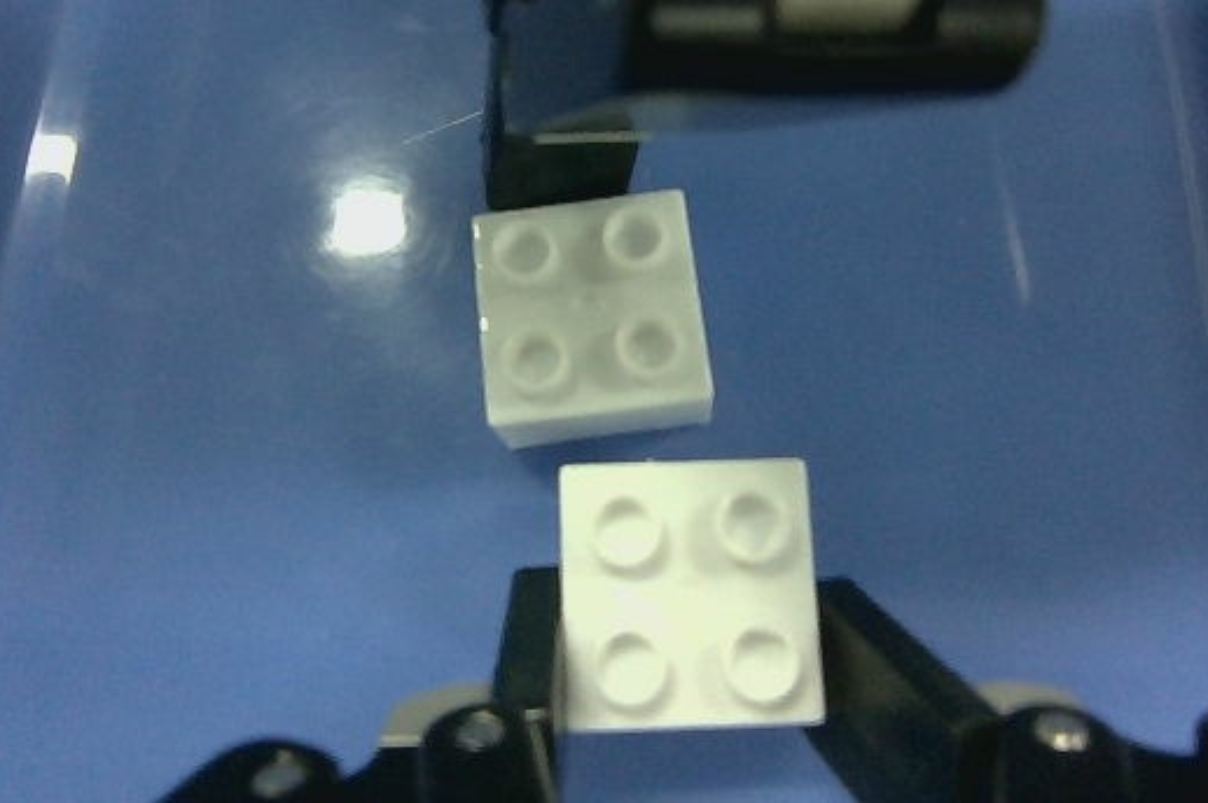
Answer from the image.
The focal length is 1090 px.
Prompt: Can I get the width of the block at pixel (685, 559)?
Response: Just about 3.0 centimetres.

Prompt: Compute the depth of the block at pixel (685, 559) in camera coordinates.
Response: It's roughly 13.4 centimetres from the lens.

